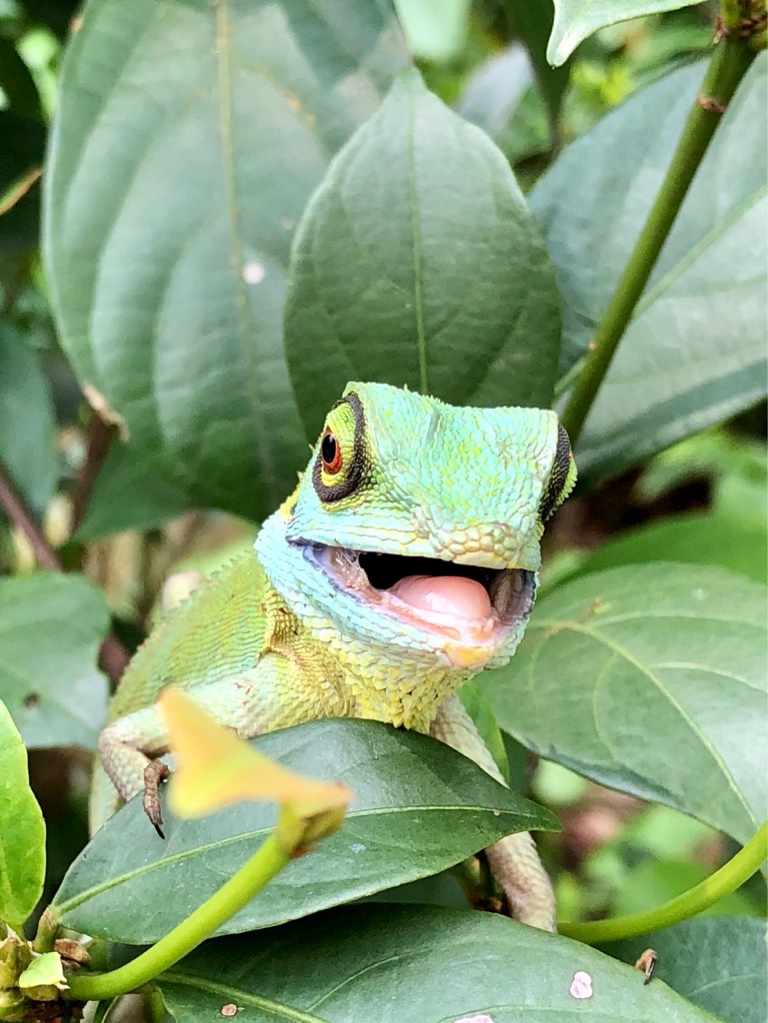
length of the green leaf at (349, 863) (mm): 49
the green leaf at (349, 863) depth estimate (mm): 135
the green stem at (659, 222) distance to camera (mm): 164
viewer distance to the green lizard (mm): 154
